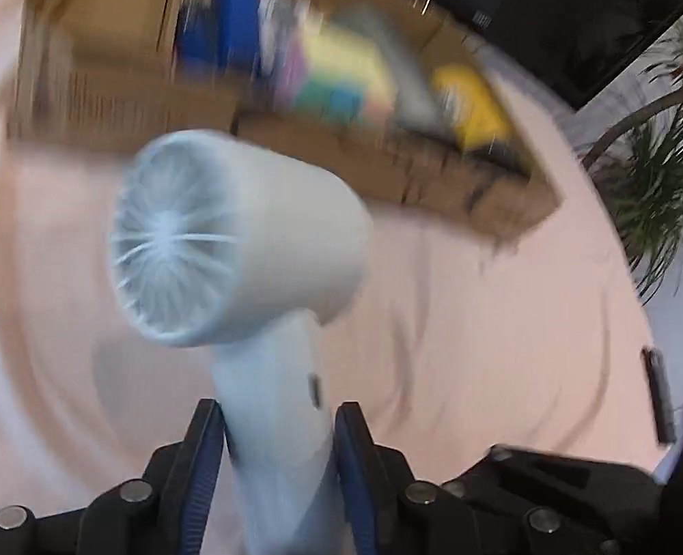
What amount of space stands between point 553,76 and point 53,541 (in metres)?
1.34

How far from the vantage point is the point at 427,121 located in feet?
0.88

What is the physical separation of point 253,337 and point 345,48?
196 mm

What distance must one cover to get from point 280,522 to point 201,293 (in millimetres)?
67

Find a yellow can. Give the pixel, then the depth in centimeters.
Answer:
(470,105), 31.5 centimeters

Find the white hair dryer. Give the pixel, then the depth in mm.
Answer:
(238, 238), 85 mm

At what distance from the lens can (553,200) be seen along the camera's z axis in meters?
0.35

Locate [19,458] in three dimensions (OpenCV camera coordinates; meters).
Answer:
(-0.129, 0.075, 0.123)

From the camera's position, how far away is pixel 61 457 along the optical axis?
5.26 inches

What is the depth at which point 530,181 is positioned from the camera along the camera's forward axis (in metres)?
0.32

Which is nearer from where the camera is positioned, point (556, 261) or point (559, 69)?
point (556, 261)

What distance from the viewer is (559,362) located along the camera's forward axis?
0.37 m

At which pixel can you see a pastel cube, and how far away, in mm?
(337, 74), 214 mm

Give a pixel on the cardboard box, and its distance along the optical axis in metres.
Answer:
(112,115), 0.185 metres

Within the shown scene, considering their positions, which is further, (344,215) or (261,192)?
(344,215)

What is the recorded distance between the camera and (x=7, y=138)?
17.6 centimetres

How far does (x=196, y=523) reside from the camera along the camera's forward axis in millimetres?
72

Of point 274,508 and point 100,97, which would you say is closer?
point 274,508

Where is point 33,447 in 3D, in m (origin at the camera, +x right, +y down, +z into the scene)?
(-0.125, 0.071, 0.128)

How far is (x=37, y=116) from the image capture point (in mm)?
170

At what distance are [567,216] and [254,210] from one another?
2.007 feet
